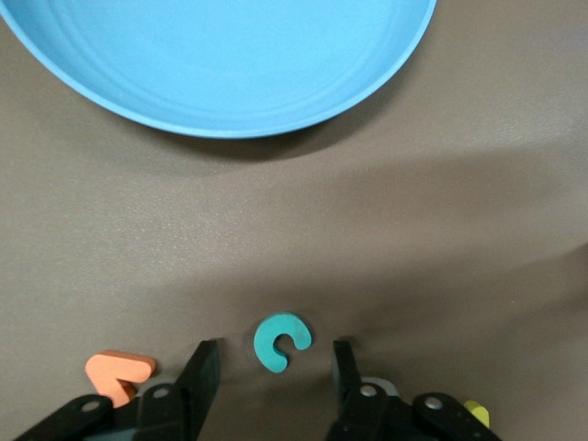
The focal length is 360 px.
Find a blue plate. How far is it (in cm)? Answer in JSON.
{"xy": [220, 65], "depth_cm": 16.7}
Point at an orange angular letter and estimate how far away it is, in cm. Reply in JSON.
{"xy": [119, 375], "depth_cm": 14.6}
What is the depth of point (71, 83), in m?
0.135
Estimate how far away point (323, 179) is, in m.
0.171
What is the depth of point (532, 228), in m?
0.181
